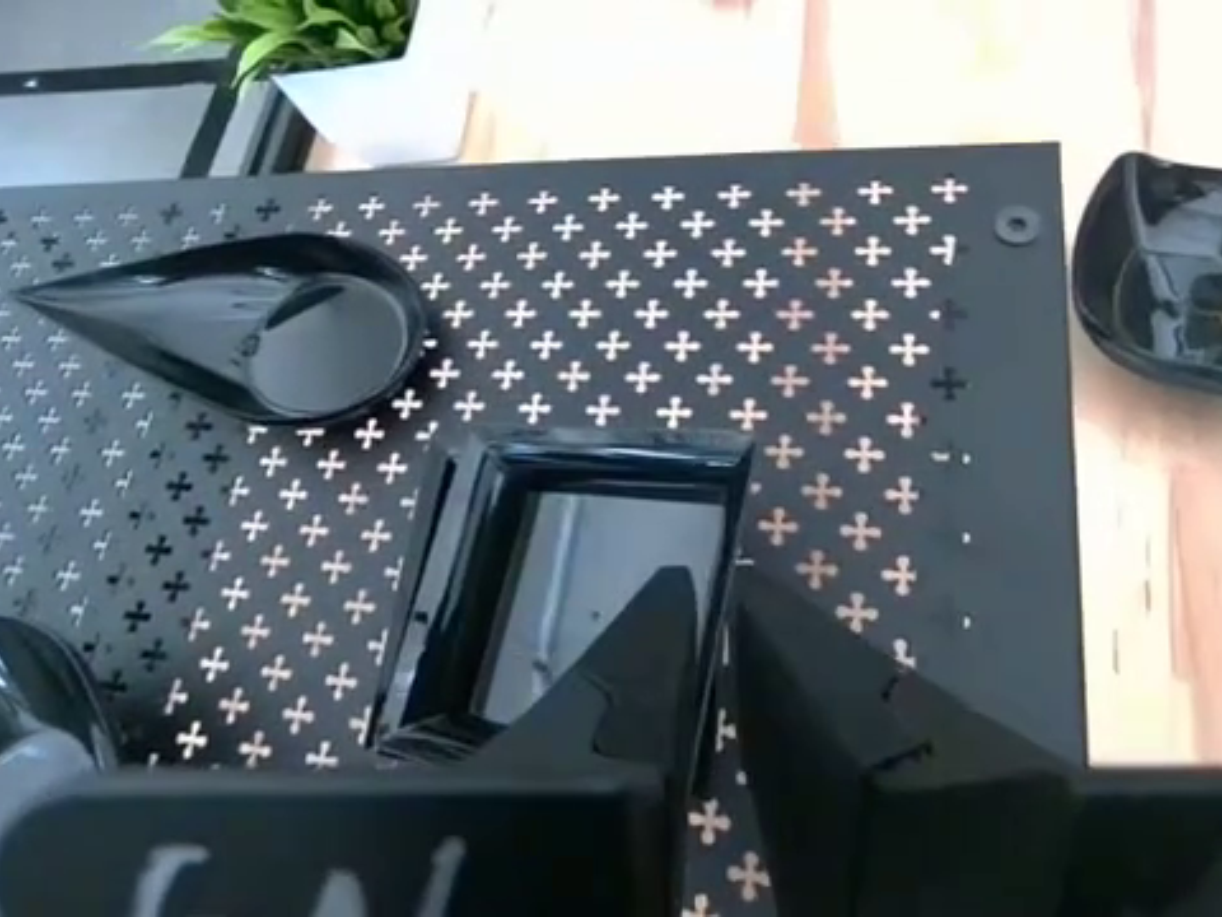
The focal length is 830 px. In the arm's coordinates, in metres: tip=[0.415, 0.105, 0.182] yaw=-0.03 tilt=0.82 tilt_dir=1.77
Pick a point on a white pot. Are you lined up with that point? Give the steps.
White pot: at (388, 110)
Going straight down, the gripper lands at: (759, 683)
Gap right in the image ≈ -0.156 m
Gap up in the image ≈ 0.271 m
Image right, in the arm's axes = (cos(yaw), sin(yaw)) = (cos(-0.03), sin(-0.03)) = (1.000, -0.030)
Image up, in the arm's axes = (-sin(yaw), cos(yaw)) = (0.030, 1.000)
Move = gap right × image right + gap up × image up = -0.156 × (1.000, -0.030) + 0.271 × (0.030, 1.000) = (-0.148, 0.276) m
New position = tip + move = (0.415, 0.105) + (-0.148, 0.276) = (0.267, 0.381) m
Length of the move = √((-0.148)² + 0.276²) = 0.313 m
Lined up (within 0.02 m)? 0.313 ≥ 0.02, so no
